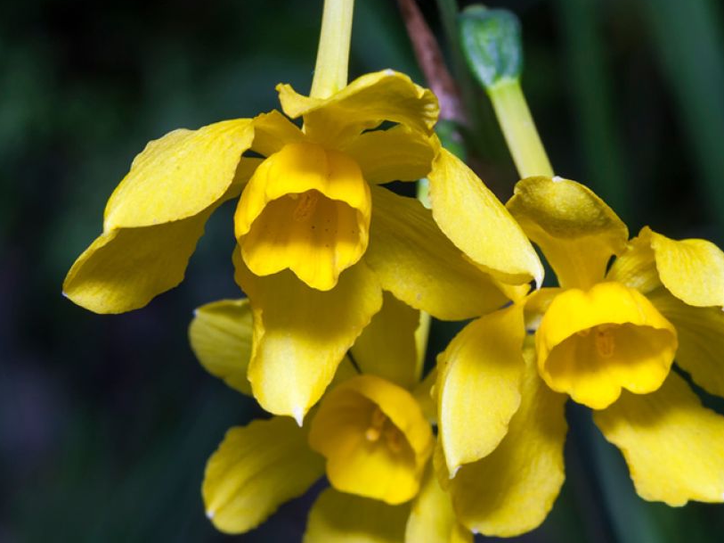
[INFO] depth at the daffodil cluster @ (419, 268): 135 mm
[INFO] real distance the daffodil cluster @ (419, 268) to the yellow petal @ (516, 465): 19 mm
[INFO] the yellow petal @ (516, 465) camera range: 137 mm
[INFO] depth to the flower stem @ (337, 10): 131 mm
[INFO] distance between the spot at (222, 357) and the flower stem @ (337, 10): 36 mm
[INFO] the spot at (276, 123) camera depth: 128 mm
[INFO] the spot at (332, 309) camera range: 136 mm
